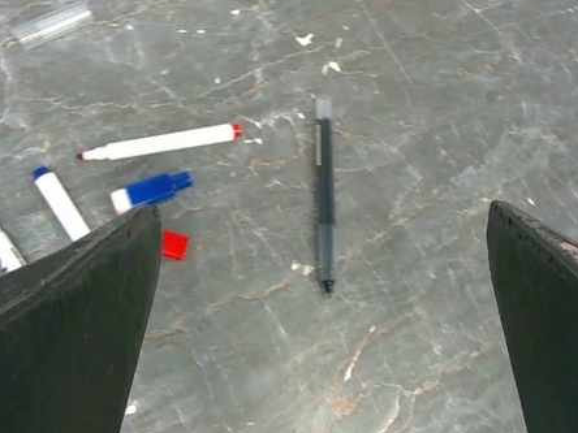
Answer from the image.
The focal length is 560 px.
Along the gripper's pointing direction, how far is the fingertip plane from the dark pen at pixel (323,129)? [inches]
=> 5.6 in.
